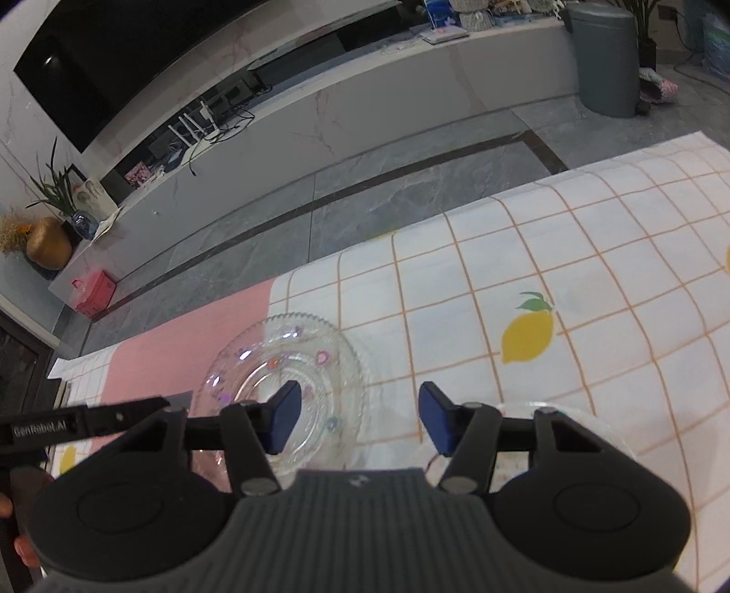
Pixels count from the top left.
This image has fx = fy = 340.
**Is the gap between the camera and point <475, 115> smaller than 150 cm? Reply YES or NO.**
YES

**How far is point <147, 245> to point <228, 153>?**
69.5 cm

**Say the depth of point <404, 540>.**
4.3 cm

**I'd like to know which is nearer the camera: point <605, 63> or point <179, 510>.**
point <179, 510>

